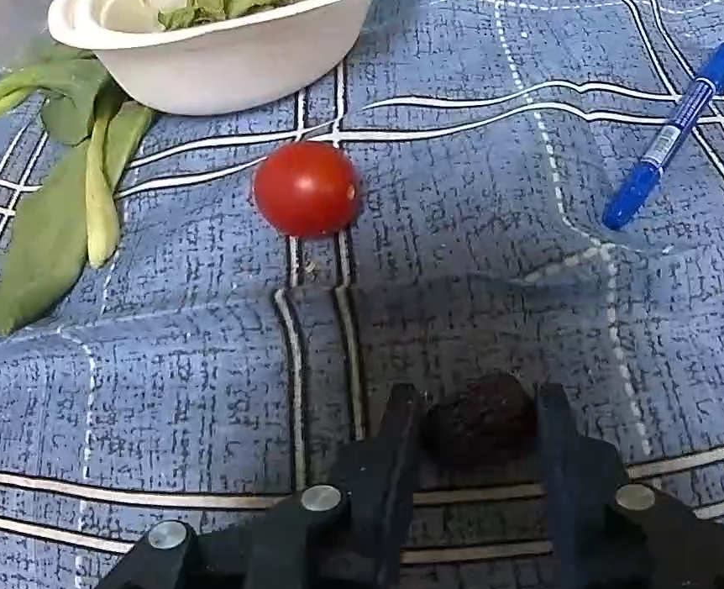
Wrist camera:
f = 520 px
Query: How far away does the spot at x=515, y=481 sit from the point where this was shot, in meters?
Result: 0.12
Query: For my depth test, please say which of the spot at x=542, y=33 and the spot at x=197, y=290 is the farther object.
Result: spot at x=542, y=33
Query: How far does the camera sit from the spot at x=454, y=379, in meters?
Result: 0.13
